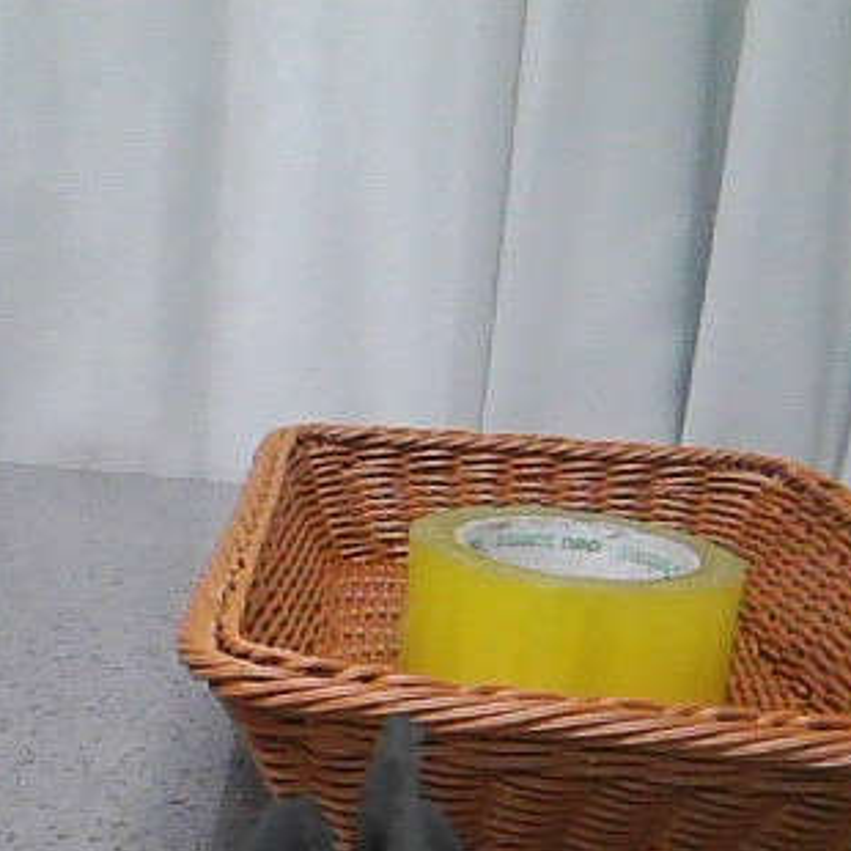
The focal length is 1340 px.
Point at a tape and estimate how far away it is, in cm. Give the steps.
Location: (558, 599)
Edge pixels: (410, 585), (738, 620)
Size in pixels = √((738 − 410)² + (620 − 585)²) = 330 px
Actual size ≈ 10.4 cm
Depth = focal length × actual size ÷ size in pixels = 1340 × 10.4 ÷ 330 = 42.2 cm
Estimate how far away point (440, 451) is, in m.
0.61
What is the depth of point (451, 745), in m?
0.30
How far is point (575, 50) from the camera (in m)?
0.71
